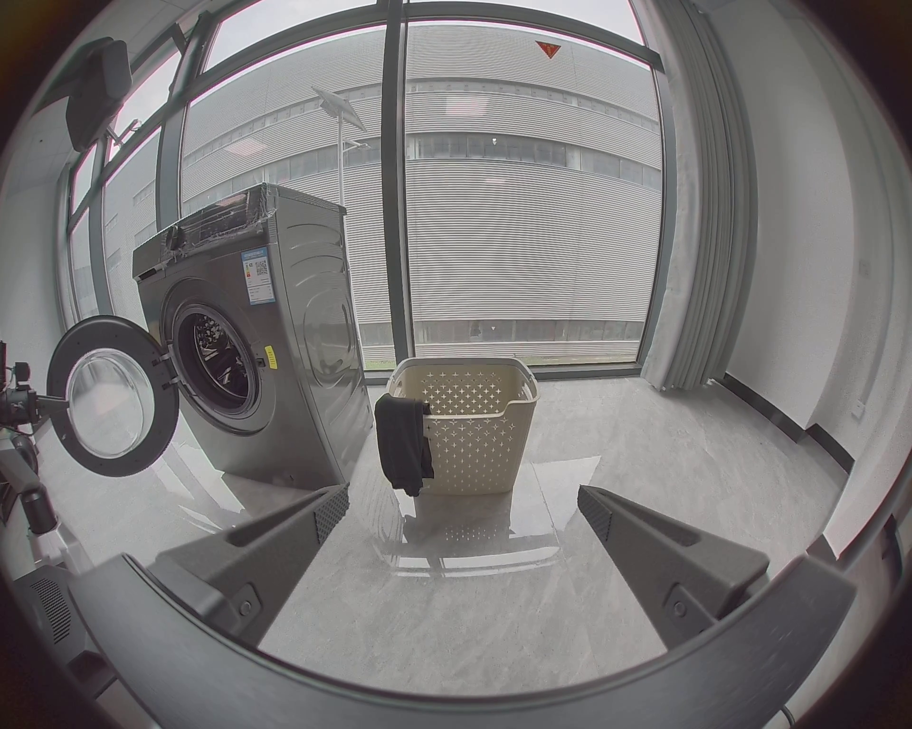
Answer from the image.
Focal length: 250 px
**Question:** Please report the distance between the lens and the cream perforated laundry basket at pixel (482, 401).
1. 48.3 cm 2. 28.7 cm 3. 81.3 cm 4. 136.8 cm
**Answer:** 3

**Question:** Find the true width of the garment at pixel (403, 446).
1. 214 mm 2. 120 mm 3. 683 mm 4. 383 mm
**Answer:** 2

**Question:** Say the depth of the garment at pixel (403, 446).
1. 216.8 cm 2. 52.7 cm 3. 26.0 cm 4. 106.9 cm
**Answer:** 2

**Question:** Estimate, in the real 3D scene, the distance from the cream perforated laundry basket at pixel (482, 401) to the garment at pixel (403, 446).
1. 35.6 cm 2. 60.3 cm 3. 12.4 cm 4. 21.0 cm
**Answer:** 1

